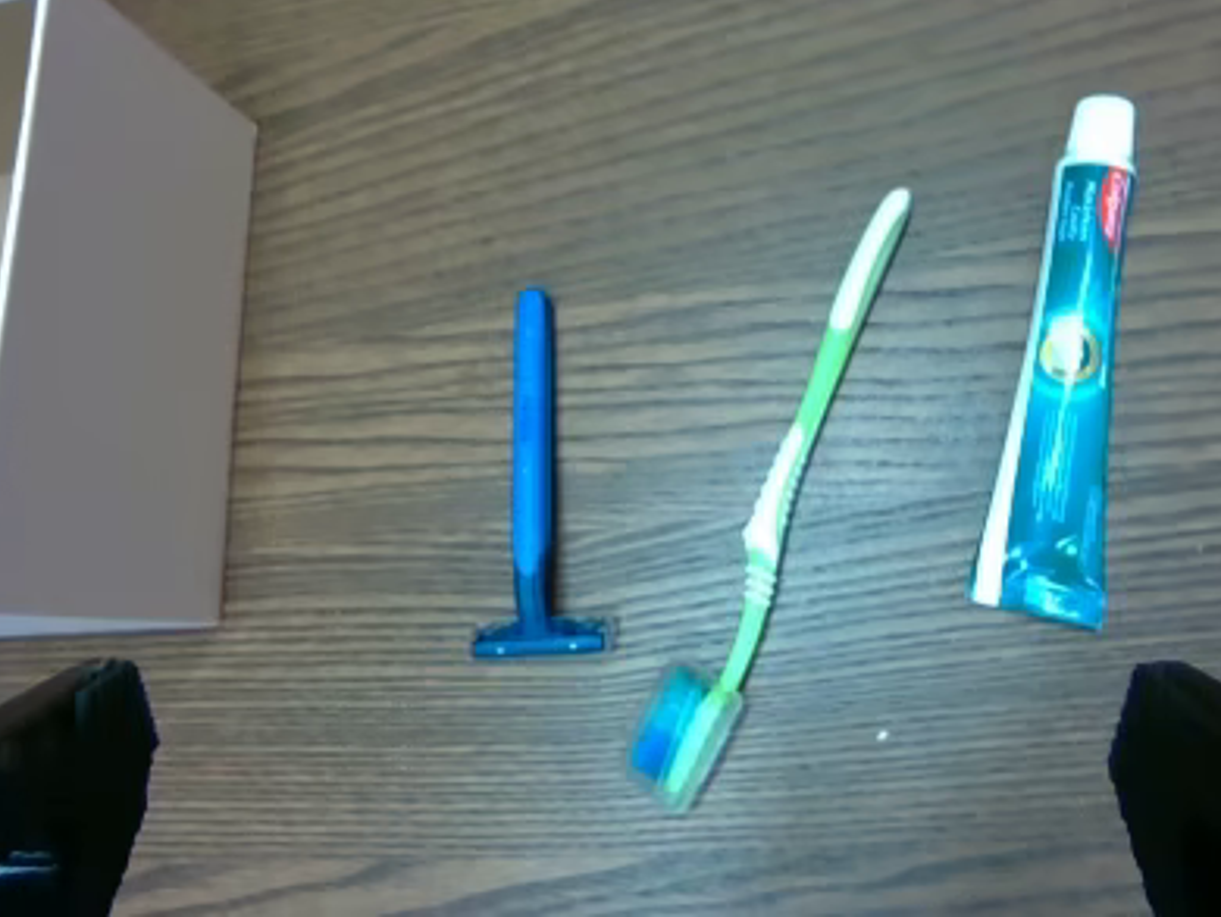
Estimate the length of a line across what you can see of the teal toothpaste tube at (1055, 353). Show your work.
True span ≈ 14.0 cm
Endpoints: (1036, 614), (1072, 121)
Apparent span = √((1072 - 1036)² + (614 - 121)²) = 494 px
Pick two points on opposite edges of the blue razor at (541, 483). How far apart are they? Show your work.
True span ≈ 11.2 cm
Endpoints: (541, 289), (541, 655)
Apparent span = 655 - 289 = 366 px
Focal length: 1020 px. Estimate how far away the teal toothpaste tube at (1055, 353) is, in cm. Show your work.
Depth = focal length × true span / apparent span = 1020 × 14.0 / 494 = 28.9 cm
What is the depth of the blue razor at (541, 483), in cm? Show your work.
Depth = focal length × true span / apparent span = 1020 × 11.2 / 366 = 31.2 cm
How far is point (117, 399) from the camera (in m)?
0.293
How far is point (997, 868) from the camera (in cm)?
25.7
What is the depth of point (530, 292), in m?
0.325
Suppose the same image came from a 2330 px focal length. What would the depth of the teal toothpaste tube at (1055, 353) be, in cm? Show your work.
Depth = focal length × true span / apparent span = 2330 × 14.0 / 494 = 66.0 cm
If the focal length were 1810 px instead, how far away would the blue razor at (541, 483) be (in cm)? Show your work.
Depth = focal length × true span / apparent span = 1810 × 11.2 / 366 = 55.4 cm
